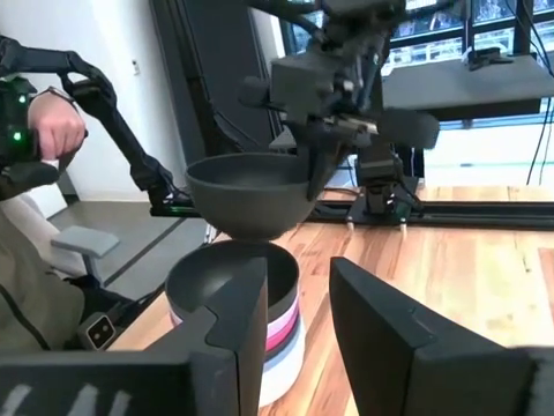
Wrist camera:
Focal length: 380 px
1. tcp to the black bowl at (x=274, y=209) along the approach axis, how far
22.3 cm
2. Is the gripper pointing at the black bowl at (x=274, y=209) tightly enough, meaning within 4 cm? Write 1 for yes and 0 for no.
0
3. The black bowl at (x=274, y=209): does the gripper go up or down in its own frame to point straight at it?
down
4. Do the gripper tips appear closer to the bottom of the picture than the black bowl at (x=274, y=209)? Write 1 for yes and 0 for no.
1
